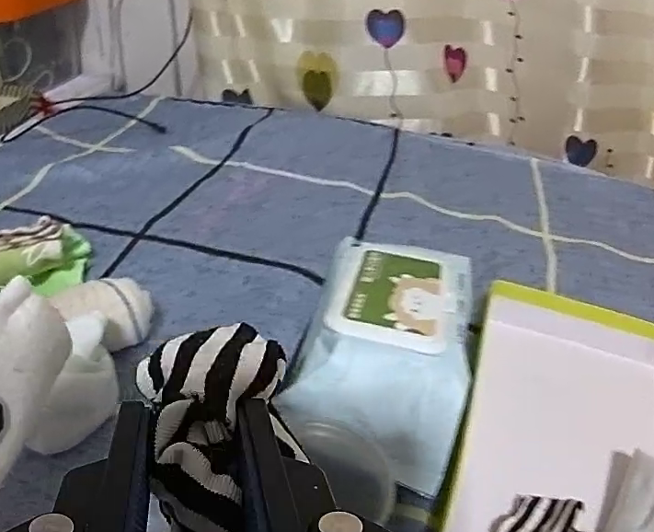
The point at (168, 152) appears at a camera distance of 57.7 centimeters.
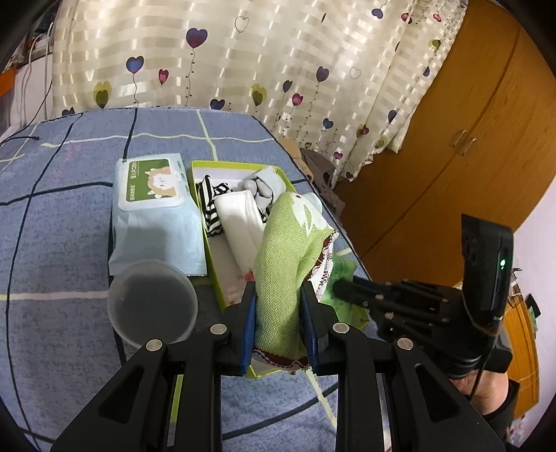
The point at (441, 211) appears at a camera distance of 69.3 centimeters.
